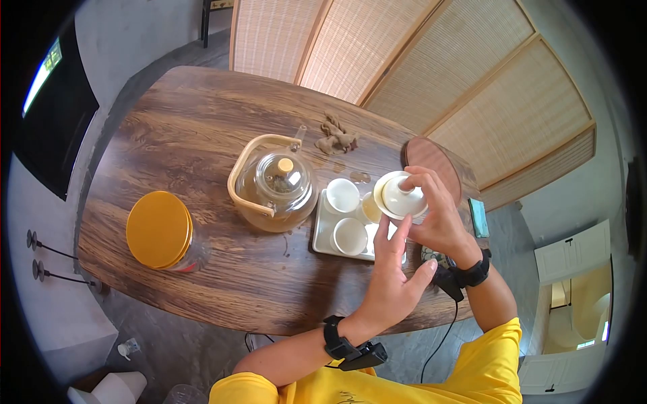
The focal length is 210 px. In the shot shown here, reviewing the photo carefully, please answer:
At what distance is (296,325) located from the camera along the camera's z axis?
0.32 meters

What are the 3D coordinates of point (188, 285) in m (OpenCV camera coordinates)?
(-0.232, 0.128, 0.277)

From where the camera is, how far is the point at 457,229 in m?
0.26

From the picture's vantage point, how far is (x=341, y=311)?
356 mm

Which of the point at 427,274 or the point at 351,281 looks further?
the point at 351,281

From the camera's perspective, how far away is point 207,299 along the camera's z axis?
283 millimetres

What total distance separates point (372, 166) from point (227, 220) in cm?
35.3

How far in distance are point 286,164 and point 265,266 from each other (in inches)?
7.05

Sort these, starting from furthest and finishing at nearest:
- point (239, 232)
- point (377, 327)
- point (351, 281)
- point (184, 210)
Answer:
point (351, 281), point (239, 232), point (377, 327), point (184, 210)

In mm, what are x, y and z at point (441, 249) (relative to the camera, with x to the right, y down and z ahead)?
(166, 57, 261)

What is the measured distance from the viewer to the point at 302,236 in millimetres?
375

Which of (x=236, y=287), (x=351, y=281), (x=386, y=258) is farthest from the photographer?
(x=351, y=281)

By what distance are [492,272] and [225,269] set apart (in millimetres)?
441

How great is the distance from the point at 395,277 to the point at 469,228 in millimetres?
519

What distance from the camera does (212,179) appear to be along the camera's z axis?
352 mm

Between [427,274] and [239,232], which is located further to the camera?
[239,232]

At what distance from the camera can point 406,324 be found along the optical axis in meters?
0.39

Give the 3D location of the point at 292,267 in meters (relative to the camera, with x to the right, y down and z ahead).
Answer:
(-0.058, 0.102, 0.354)

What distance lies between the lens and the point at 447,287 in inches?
10.73

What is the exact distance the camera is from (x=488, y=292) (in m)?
0.23

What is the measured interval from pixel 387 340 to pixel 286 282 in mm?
1136

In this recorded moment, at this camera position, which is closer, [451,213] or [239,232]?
[451,213]

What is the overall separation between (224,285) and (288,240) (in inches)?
5.57
